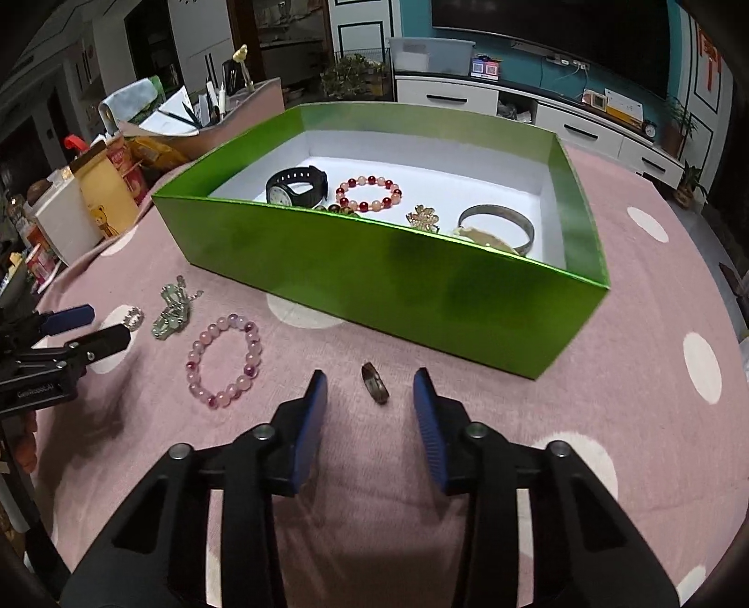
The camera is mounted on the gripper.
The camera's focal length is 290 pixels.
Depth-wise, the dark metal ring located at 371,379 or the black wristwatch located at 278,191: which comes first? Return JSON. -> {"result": "dark metal ring"}
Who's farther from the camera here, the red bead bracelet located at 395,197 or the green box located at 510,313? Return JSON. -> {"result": "red bead bracelet"}
